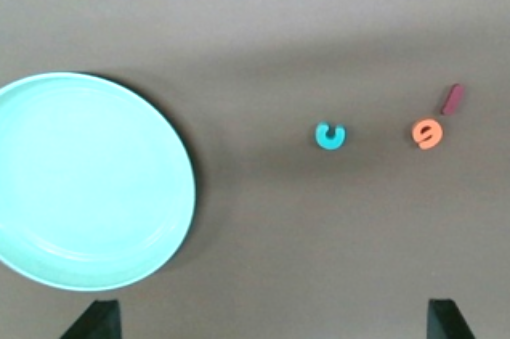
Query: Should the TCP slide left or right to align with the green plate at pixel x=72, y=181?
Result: Left.
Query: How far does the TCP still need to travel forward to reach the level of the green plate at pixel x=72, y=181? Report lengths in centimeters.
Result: 28.8 centimeters.
